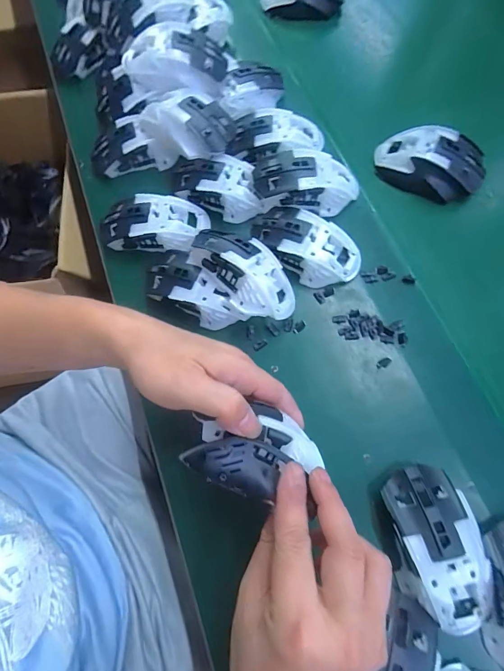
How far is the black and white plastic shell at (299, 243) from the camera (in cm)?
36.7
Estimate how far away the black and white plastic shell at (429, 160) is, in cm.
39.9
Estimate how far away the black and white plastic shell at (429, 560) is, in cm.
27.6
